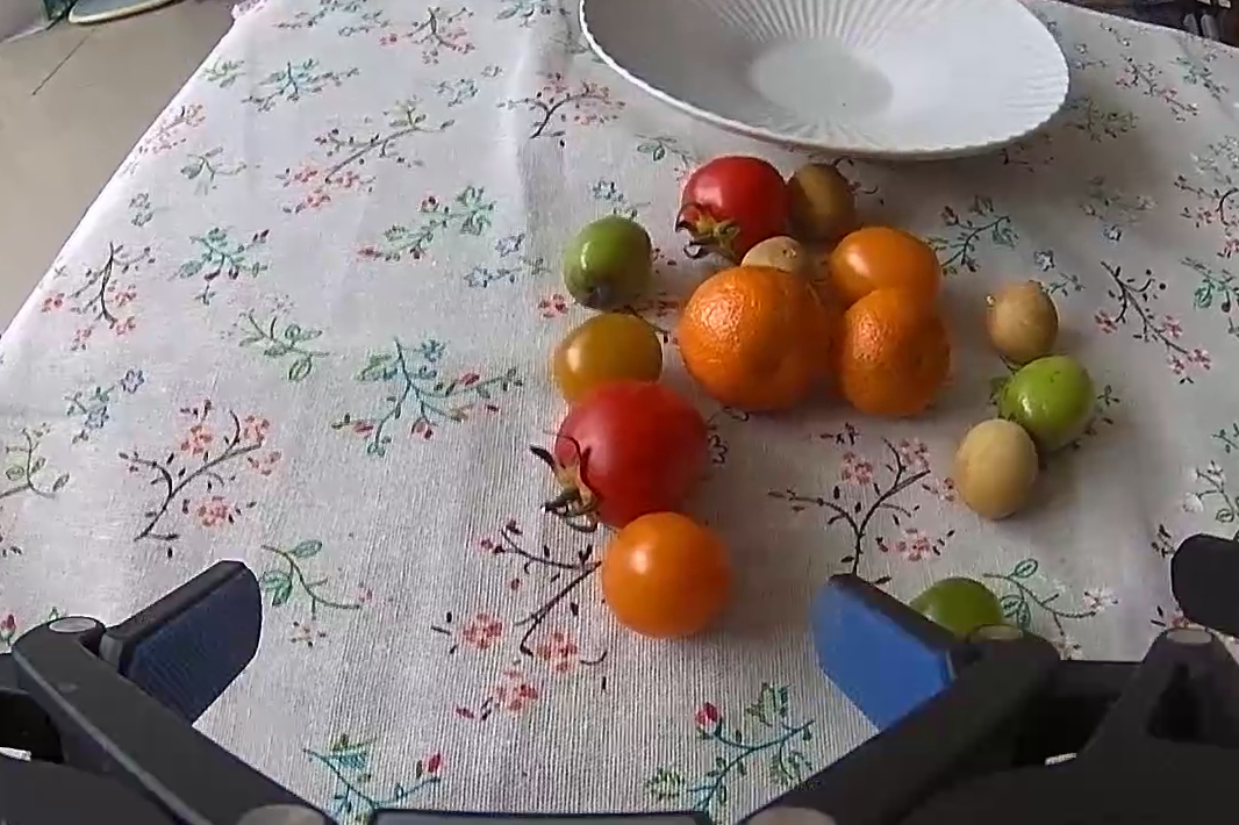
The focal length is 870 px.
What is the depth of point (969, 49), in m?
0.34
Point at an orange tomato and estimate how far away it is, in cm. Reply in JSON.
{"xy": [664, 565], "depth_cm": 19.2}
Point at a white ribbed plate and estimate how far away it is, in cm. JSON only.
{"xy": [806, 35], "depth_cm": 37.7}
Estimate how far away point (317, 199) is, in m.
0.33
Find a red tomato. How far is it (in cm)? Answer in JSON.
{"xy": [735, 202], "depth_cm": 27.7}
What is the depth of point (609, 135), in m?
0.34
